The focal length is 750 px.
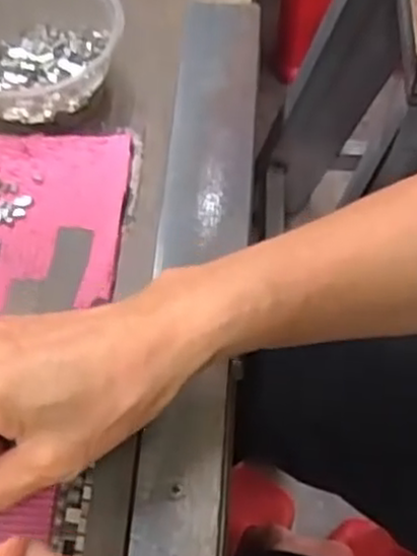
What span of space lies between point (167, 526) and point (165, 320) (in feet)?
0.335

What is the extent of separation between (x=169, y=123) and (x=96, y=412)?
0.222 metres

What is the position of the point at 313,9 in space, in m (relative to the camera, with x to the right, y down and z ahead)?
(0.203, -0.522, 1.466)

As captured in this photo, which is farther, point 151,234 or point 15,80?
point 15,80

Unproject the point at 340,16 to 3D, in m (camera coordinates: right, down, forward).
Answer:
(0.146, -0.289, 0.832)

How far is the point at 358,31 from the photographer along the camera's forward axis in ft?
2.779

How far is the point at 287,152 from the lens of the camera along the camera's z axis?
3.592 ft

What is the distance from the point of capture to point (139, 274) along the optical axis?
16.04 inches

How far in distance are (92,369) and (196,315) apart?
4.7cm

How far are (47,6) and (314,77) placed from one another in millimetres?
518

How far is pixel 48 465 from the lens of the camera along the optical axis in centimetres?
29.0

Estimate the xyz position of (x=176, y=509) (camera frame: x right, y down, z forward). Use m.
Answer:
(-0.015, 0.106, 0.340)

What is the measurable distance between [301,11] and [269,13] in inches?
2.50

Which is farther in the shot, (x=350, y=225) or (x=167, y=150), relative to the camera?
(x=167, y=150)

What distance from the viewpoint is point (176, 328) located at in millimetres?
297

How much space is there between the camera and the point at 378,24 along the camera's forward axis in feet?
2.750

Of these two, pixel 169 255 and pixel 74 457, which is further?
pixel 169 255

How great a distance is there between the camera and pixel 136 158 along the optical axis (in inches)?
17.38

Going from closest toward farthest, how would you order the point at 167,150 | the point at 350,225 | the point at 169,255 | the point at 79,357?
the point at 79,357, the point at 350,225, the point at 169,255, the point at 167,150

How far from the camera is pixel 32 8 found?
0.464m

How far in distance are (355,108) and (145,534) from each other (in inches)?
30.72

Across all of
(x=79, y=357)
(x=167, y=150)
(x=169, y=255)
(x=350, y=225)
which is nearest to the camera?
(x=79, y=357)

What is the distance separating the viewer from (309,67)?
0.907m
